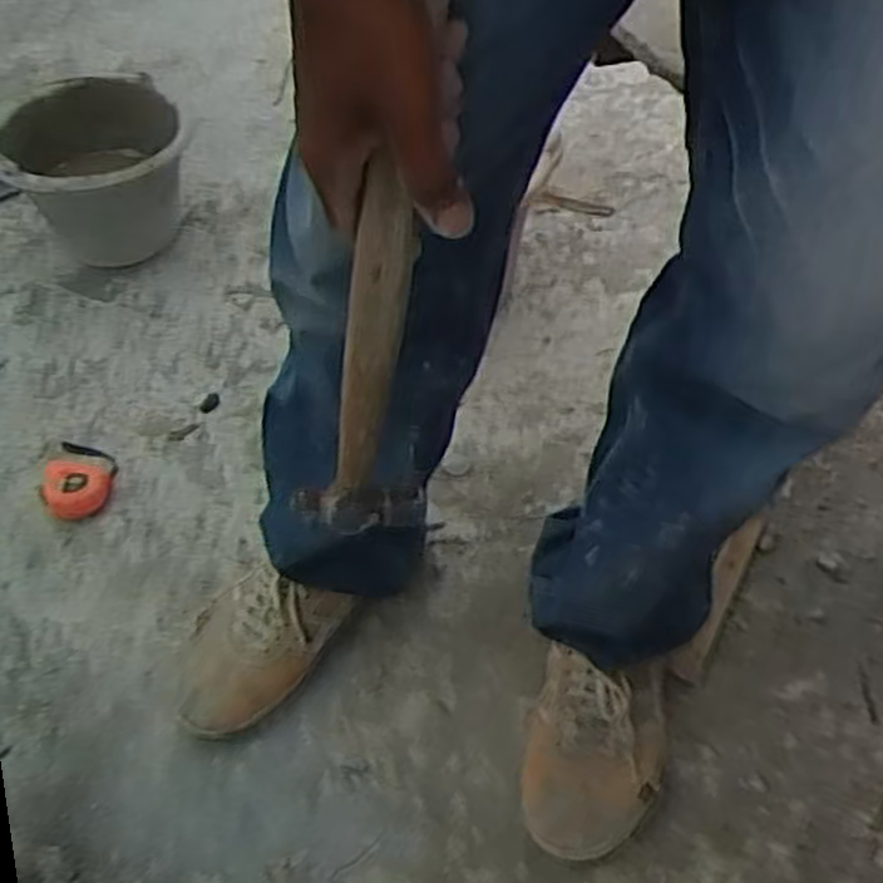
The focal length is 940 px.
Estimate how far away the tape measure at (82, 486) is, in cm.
92.5
